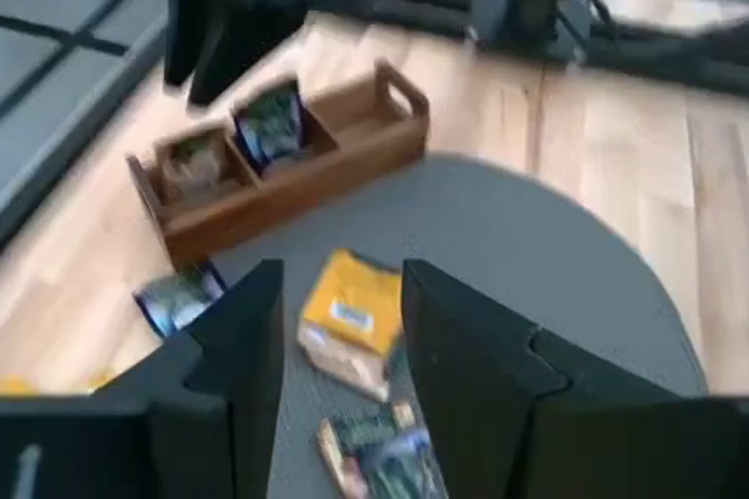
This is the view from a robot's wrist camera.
The wooden tray at pixel column 257, row 203 is the target; the vertical direction the yellow packet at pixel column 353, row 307 needs to travel in the image is up.
Keeping the gripper fixed, to line up with it the yellow packet would have to be pushed in this view to the left.
From the camera's view, the hand is located, with respect to the wooden tray at pixel column 257, row 203, on the right.
